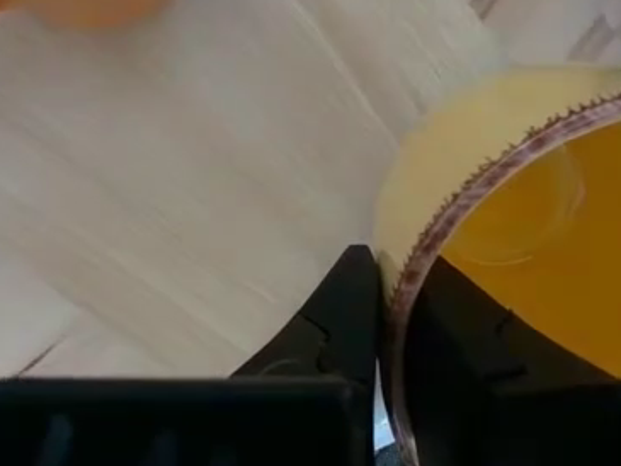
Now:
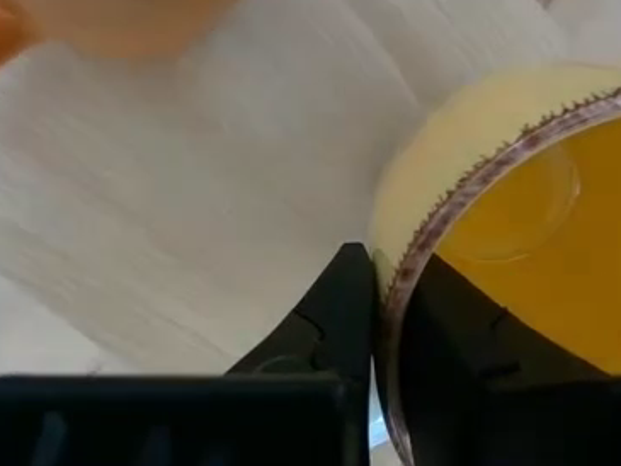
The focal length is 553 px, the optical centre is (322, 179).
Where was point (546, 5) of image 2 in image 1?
[483, 18]
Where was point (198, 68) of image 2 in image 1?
[152, 44]
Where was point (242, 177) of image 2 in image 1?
[191, 144]
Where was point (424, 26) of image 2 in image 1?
[359, 16]
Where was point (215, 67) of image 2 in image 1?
[168, 43]
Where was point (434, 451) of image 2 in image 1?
on the gripper
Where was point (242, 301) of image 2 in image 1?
[190, 257]
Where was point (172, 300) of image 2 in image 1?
[125, 253]
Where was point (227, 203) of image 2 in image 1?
[177, 166]
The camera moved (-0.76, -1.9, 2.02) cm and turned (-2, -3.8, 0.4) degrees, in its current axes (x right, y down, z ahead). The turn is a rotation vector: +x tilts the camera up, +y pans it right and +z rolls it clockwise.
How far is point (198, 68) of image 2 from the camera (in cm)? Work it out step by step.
Same point in image 1: (152, 44)
Lens distortion: small
Corrected for the turn = (152, 44) rotated by (2, 3.8, -0.4) degrees = (189, 27)
Parallax in y = 27 − 68 = -41 px
Pixels from centre = 27 − 179 = -152 px
Depth = (focal length × move down − pixels from centre × move ahead) / parallax = (553 × (-1.9) − (-152) × 2.02) / (-41) = (-1050.7 − (-307.04)) / (-41) = -743.66 / (-41) = 18.1 cm
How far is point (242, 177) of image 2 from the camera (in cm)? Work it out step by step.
Same point in image 1: (191, 144)
Lens distortion: small
Corrected for the turn = (191, 144) rotated by (2, 3.8, -0.4) degrees = (229, 126)
Parallax in y = 126 − 177 = -51 px
Pixels from centre = 126 − 179 = -53 px
Depth = (focal length × move down − pixels from centre × move ahead) / parallax = (553 × (-1.9) − (-53) × 2.02) / (-51) = (-1050.7 − (-107.06)) / (-51) = -943.64 / (-51) = 18.5 cm
